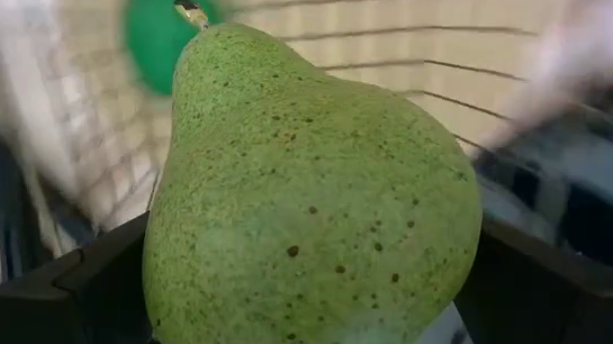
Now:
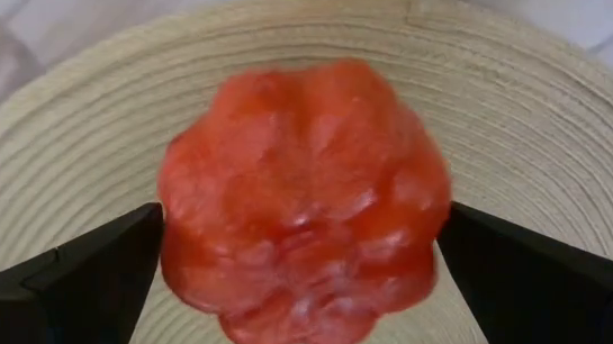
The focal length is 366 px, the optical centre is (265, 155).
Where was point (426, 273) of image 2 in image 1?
moved
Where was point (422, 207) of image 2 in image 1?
moved
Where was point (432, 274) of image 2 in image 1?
out of view
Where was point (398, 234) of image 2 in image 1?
out of view
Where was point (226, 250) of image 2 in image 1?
out of view
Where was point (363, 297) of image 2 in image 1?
out of view
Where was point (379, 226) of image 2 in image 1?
out of view
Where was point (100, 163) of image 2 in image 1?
out of view
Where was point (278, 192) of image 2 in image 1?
out of view
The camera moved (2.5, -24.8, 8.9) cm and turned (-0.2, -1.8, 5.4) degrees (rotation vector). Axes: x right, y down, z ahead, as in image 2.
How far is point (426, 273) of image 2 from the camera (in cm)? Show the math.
Match in image 1: it moved, so can't triangulate
Depth by eye ≈ 8.7 cm
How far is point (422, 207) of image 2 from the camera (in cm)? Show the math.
Match in image 1: it moved, so can't triangulate
Depth by eye ≈ 8.1 cm
